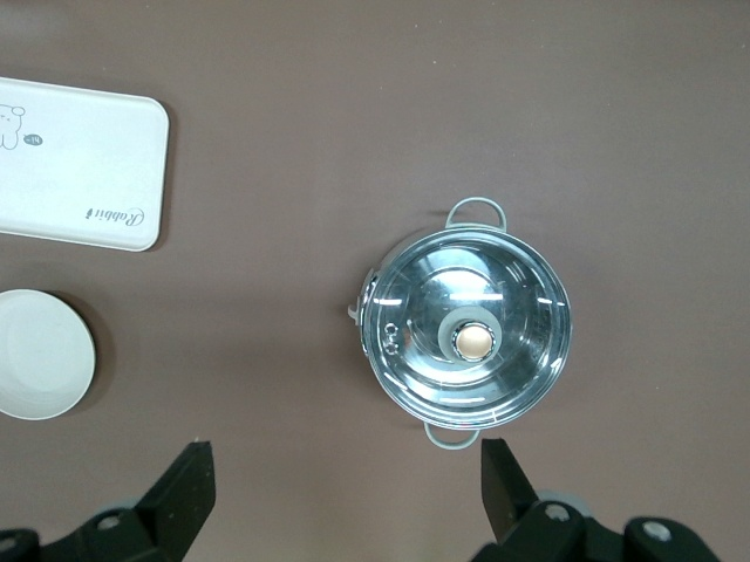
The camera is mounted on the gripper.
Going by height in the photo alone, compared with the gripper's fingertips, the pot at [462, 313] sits higher.
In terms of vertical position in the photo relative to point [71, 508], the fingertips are further up.
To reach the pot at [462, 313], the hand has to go right.
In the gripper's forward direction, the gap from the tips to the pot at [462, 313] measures 13 in.
